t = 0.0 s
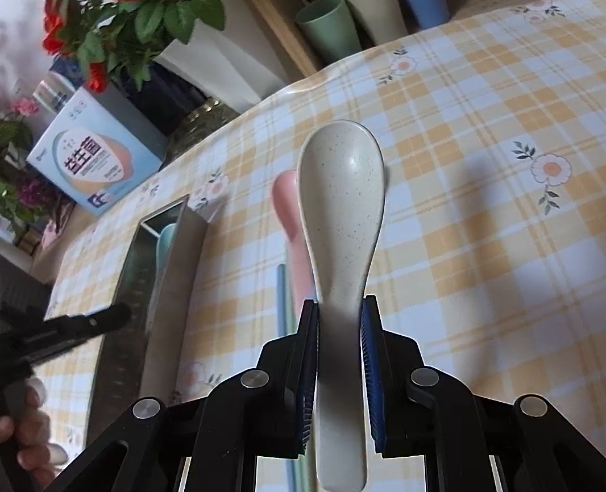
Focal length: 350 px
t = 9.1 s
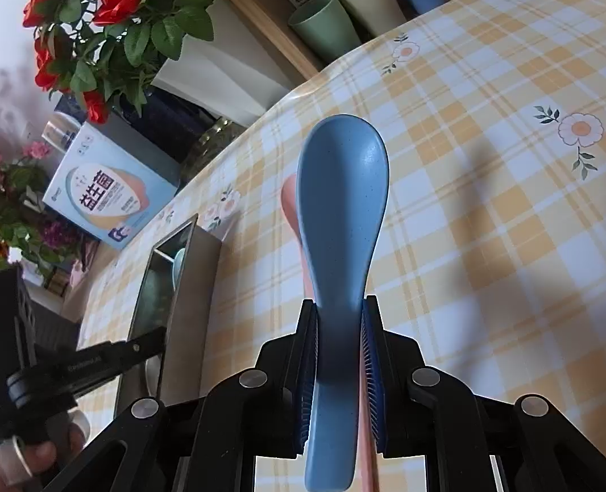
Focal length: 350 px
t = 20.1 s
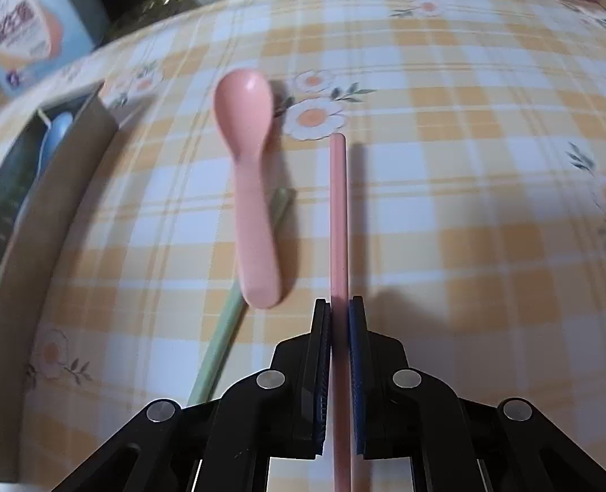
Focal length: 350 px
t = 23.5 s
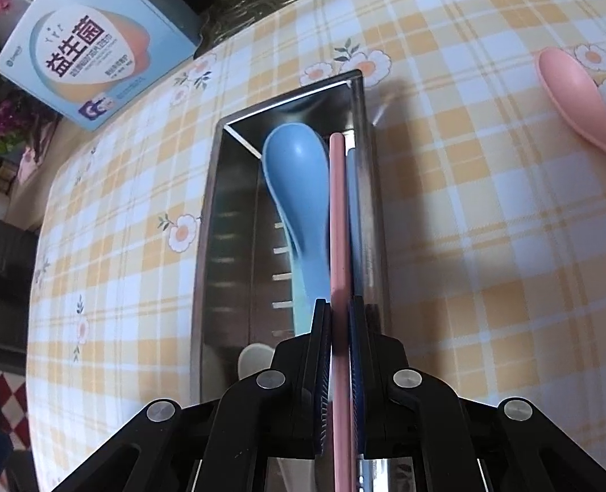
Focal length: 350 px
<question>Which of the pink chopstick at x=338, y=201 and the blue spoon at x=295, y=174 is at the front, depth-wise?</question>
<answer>The pink chopstick, by the look of it.</answer>
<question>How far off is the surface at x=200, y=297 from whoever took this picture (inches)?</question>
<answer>Looks like 6.7 inches.</answer>
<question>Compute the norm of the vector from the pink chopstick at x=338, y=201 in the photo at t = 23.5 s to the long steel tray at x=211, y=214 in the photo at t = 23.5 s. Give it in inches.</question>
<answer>About 2.9 inches.</answer>
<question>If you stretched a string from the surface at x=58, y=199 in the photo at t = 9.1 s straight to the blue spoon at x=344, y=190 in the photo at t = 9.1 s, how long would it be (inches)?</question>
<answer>roughly 29.9 inches</answer>
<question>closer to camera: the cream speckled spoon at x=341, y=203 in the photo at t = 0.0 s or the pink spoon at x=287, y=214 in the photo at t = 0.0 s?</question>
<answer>Should be the cream speckled spoon.</answer>
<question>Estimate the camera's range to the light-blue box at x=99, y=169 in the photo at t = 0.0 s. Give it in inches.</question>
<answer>The light-blue box at x=99, y=169 in the photo at t = 0.0 s sits about 25.1 inches away.</answer>
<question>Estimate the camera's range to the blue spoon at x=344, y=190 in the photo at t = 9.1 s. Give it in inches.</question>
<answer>About 5.2 inches.</answer>
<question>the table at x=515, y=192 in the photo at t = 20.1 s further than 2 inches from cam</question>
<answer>yes</answer>
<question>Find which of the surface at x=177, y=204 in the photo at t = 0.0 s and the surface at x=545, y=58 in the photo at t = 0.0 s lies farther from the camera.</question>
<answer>the surface at x=177, y=204 in the photo at t = 0.0 s</answer>
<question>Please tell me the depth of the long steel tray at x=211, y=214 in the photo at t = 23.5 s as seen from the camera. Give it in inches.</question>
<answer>Around 7.3 inches.</answer>
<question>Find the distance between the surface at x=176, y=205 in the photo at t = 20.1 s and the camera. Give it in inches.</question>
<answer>Depth: 7.3 inches.</answer>
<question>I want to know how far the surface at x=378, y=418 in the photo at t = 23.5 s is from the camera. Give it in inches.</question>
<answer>Approximately 2.8 inches.</answer>
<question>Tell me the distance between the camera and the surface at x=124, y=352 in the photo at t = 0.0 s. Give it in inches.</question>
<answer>12.9 inches.</answer>
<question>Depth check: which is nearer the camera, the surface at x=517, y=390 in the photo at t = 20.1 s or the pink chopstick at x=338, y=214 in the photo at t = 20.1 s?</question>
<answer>The surface at x=517, y=390 in the photo at t = 20.1 s is the nearer one.</answer>
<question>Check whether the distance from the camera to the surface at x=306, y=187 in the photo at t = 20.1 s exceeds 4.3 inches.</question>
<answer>yes</answer>
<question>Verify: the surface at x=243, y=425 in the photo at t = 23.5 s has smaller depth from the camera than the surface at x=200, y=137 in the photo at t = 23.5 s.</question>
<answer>yes</answer>
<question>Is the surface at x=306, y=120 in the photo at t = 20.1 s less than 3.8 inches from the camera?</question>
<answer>no</answer>
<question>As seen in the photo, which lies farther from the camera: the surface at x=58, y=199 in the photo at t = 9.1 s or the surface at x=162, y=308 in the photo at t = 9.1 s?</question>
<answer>It's the surface at x=58, y=199 in the photo at t = 9.1 s.</answer>
